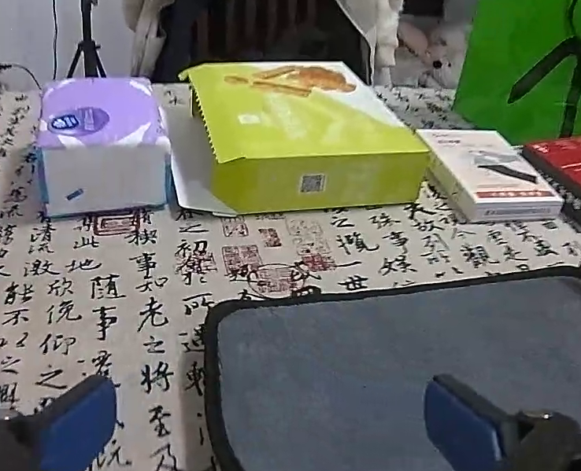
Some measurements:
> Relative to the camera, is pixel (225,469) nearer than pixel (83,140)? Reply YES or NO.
YES
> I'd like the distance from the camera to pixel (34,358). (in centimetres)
31.3 centimetres
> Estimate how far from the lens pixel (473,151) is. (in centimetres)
54.1 centimetres
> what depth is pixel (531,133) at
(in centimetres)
62.0 centimetres
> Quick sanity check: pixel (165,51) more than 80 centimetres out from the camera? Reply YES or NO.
YES
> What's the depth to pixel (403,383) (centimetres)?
31.1 centimetres
